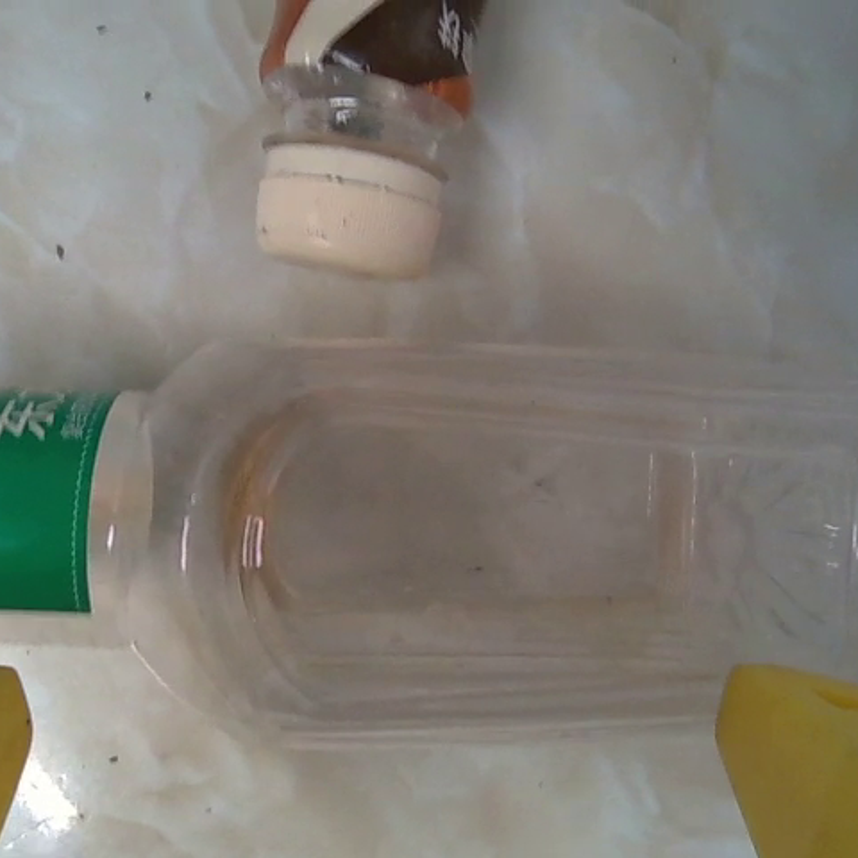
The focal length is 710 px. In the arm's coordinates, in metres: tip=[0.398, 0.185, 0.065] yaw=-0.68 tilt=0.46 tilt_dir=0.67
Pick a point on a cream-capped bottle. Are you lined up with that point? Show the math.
Cream-capped bottle: at (349, 201)
Spot straight below the gripper: (344, 606)
Error right in the image: about -0.001 m
Error up in the image: about 0.073 m
Image right, in the arm's axes = (cos(yaw), sin(yaw)) = (cos(-0.68), sin(-0.68)) = (0.778, -0.629)
Image up, in the arm's axes = (-sin(yaw), cos(yaw)) = (0.629, 0.778)
Move = error right * image right + error up * image up = -0.001 * (0.778, -0.629) + 0.073 * (0.629, 0.778) = (0.045, 0.057) m
Target = tip + move = (0.398, 0.185) + (0.045, 0.057) = (0.443, 0.242) m
Length of the move = sqrt(0.045^2 + 0.057^2) = 0.073 m
Lined up (within 0.02 m)? 0.073 >= 0.02, so no
